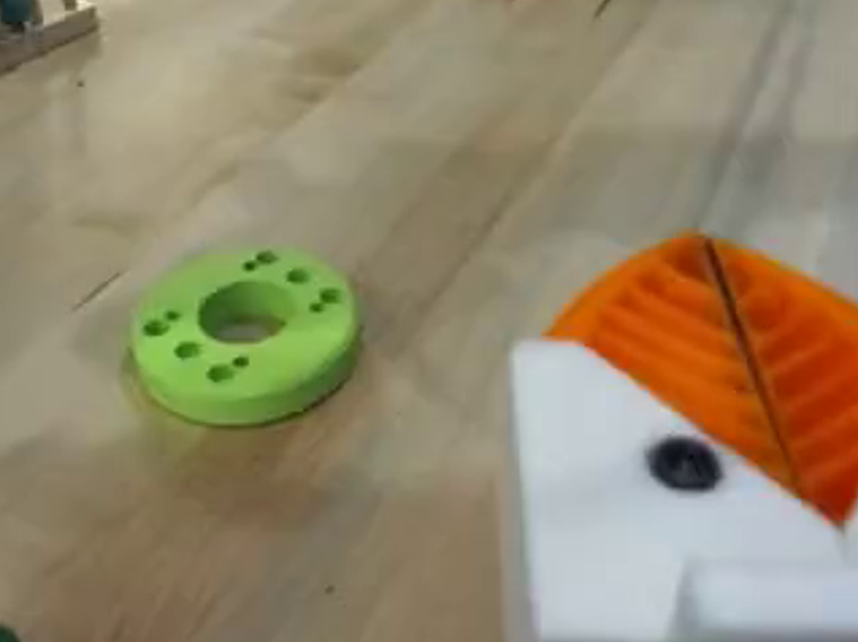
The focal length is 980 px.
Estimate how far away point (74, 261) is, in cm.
44.7
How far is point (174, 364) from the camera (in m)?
0.368
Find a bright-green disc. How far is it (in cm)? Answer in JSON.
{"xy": [244, 326], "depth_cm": 40.9}
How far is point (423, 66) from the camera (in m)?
0.605
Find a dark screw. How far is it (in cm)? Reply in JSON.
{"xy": [683, 461], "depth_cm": 11.6}
